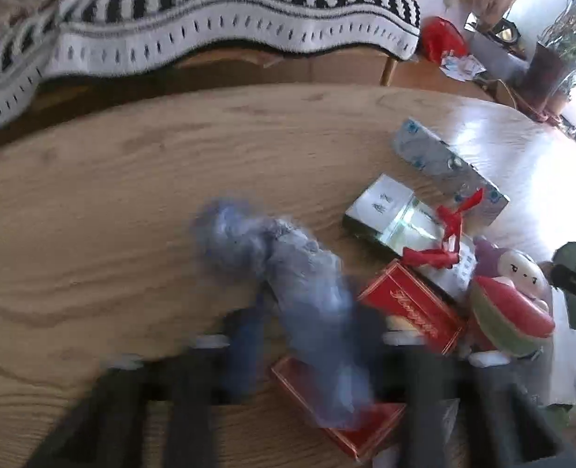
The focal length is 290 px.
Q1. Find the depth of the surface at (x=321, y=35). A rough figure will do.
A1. Roughly 0.63 m.

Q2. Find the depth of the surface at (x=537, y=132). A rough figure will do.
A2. Roughly 0.35 m.

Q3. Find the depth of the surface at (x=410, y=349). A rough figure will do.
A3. Roughly 0.07 m.

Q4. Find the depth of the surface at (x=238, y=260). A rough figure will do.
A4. Roughly 0.14 m.

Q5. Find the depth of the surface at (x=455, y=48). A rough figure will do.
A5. Roughly 1.49 m.

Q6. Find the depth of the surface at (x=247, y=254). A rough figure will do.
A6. Roughly 0.13 m.

